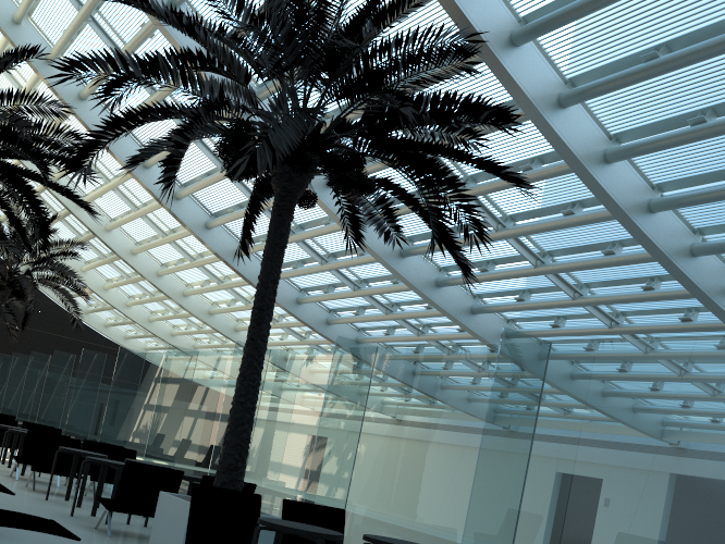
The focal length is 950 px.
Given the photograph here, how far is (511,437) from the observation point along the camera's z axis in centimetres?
759

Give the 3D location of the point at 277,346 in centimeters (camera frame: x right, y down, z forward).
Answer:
(-267, 234, 2963)

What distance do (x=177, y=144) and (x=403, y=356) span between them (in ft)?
10.0

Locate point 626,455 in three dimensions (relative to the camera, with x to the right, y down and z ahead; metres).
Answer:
(1.92, 1.33, 6.77)

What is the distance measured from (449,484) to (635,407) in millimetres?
2255

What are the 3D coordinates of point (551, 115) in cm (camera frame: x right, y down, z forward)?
(227, -185, 1177)

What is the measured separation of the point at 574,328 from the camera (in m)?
17.1

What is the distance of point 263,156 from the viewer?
866cm

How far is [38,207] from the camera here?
1439cm

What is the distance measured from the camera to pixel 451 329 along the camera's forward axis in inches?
833

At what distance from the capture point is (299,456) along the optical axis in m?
11.2

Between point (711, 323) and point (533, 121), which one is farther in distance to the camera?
point (711, 323)

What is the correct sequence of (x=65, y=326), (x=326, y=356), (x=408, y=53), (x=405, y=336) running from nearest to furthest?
(x=408, y=53) < (x=326, y=356) < (x=405, y=336) < (x=65, y=326)

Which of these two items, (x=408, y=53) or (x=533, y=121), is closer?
(x=408, y=53)

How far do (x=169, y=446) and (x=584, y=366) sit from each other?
907 centimetres

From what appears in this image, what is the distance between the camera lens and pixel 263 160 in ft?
28.4

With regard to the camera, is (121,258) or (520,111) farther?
(121,258)

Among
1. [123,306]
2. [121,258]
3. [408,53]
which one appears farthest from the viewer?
[123,306]

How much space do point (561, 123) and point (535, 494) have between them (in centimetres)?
572

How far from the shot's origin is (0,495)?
12.5m

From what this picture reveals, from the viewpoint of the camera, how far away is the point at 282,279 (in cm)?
2244

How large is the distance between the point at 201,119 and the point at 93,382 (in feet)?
38.6

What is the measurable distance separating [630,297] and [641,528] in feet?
28.8
